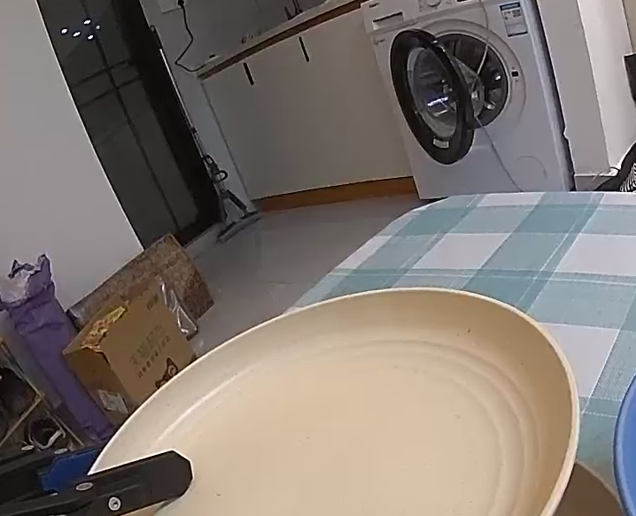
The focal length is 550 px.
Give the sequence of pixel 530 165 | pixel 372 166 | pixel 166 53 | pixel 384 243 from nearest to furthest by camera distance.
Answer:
pixel 384 243
pixel 530 165
pixel 372 166
pixel 166 53

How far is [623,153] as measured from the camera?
5.512 ft

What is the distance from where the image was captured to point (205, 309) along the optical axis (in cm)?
204.3

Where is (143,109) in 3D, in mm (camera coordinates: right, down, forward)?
(-931, -818, 2695)

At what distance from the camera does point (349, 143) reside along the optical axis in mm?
2408

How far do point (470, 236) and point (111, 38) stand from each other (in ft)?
8.59

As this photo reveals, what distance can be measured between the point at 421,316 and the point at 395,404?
0.04 metres

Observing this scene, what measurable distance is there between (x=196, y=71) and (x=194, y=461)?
2.89m

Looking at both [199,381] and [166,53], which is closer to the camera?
[199,381]

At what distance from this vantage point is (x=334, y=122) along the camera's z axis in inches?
94.11

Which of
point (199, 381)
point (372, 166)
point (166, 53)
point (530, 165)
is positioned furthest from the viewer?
point (166, 53)

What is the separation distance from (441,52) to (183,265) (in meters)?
1.15

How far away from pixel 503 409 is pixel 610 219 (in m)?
0.40

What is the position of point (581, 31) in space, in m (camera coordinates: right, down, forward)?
(0.727, -0.754, 1.441)

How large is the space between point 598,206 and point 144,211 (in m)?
2.52

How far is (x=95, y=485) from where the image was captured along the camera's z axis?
18.4 cm

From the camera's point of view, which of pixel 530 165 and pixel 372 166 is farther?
pixel 372 166

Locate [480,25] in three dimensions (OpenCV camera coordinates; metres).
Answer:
(0.457, -0.783, 1.603)

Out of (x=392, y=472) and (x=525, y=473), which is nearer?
(x=525, y=473)

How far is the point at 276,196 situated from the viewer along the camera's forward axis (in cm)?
293.2

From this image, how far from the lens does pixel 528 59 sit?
1.56m

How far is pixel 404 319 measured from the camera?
0.23 meters

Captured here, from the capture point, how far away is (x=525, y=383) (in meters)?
0.17
